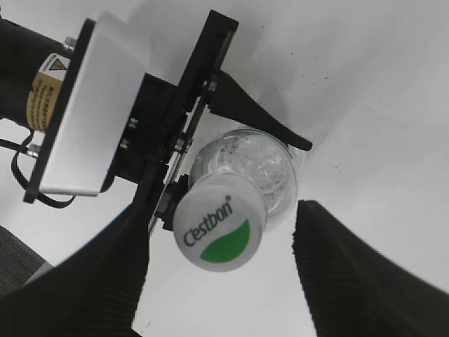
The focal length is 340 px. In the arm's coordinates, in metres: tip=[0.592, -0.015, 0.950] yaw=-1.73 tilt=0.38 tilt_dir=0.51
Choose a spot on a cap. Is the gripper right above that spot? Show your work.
Cap: at (219, 229)
Spot straight below the gripper: (222, 227)
Error right in the image ≈ 0.002 m
Error up in the image ≈ 0.005 m
Image right, in the arm's axes = (cos(yaw), sin(yaw)) = (cos(-1.73), sin(-1.73)) = (-0.159, -0.987)
Image up, in the arm's axes = (-sin(yaw), cos(yaw)) = (0.987, -0.159)
Move = error right × image right + error up × image up = 0.002 × (-0.159, -0.987) + 0.005 × (0.987, -0.159) = (0.005, -0.003) m
Target = tip + move = (0.592, -0.015) + (0.005, -0.003) = (0.597, -0.018) m
Distance to move = √(0.005² + (-0.003)²) = 0.006 m
Lined up (within 0.02 m)? 0.006 < 0.02, so yes
